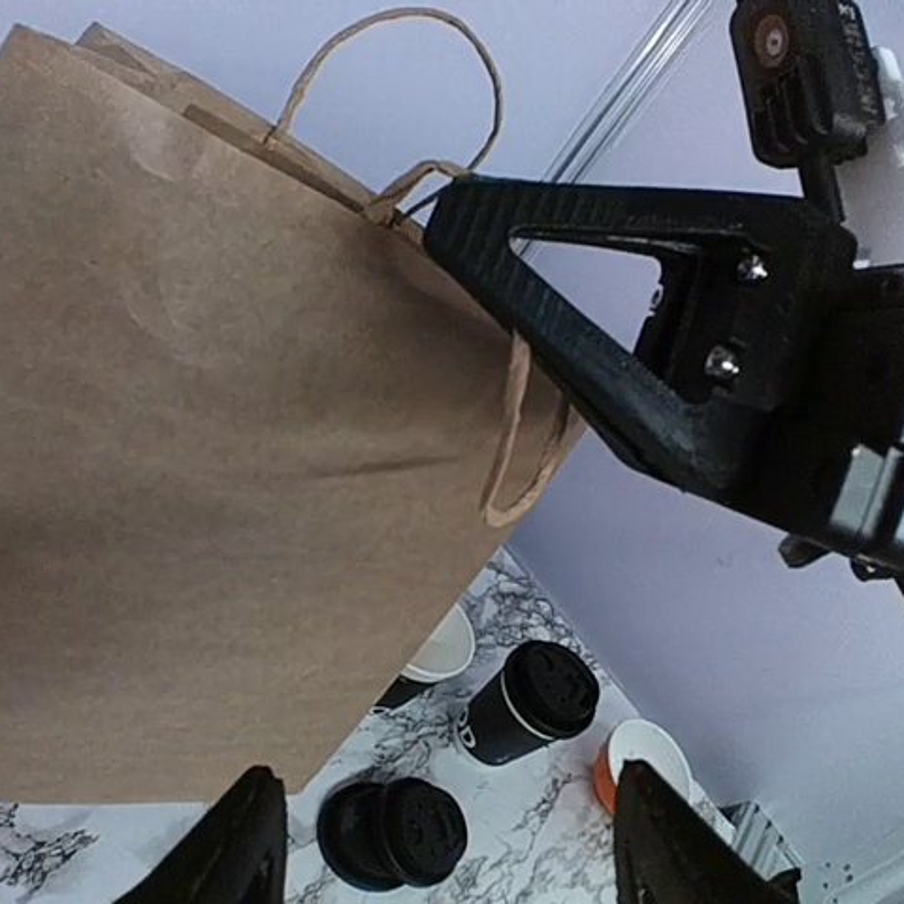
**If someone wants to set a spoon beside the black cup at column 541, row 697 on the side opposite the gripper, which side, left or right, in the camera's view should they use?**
right

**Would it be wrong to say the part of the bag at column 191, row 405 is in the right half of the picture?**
yes

